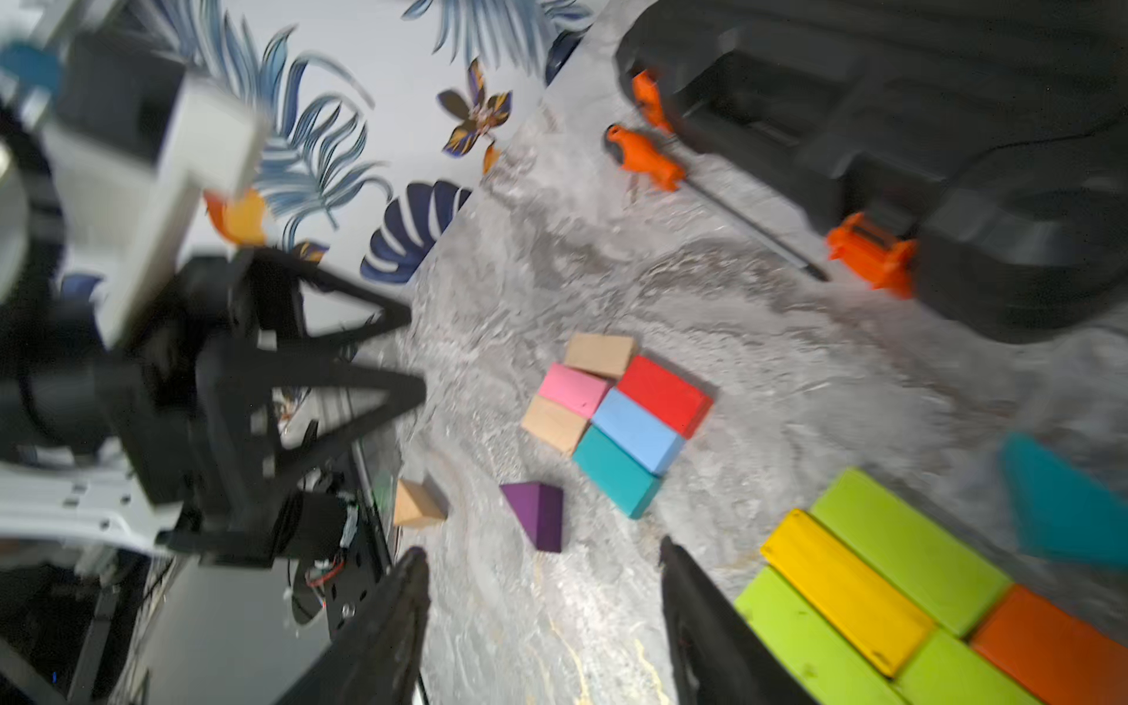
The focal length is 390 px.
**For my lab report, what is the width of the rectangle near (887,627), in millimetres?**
28

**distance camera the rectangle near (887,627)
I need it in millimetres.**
163

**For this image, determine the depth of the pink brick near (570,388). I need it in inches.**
12.4

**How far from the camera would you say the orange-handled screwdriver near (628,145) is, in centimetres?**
36.9

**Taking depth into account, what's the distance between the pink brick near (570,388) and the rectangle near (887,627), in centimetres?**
21.0

